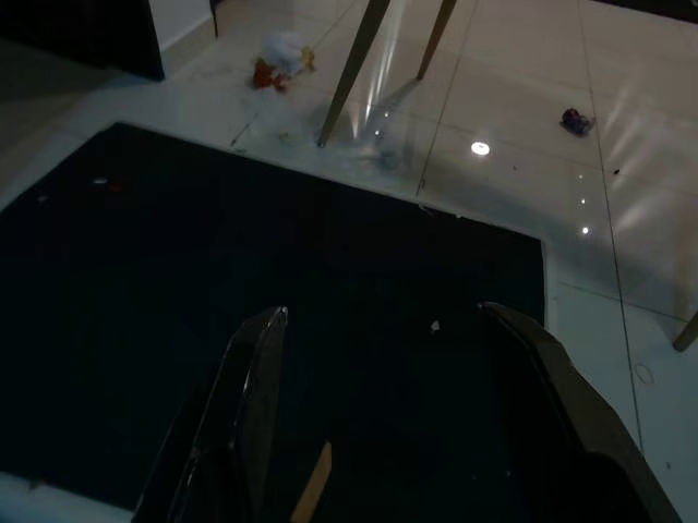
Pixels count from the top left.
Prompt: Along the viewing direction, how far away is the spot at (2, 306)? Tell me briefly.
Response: Somewhere near 33.3in.

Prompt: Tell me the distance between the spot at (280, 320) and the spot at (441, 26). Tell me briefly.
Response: 62.6in

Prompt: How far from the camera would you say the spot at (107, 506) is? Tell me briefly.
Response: About 26.7in from the camera.

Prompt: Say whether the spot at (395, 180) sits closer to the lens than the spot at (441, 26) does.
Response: Yes.

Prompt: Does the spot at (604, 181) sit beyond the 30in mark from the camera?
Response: Yes.

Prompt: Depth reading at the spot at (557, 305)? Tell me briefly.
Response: Roughly 39.7in.

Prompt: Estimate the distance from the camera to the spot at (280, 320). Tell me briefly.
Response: The depth is 4.3in.

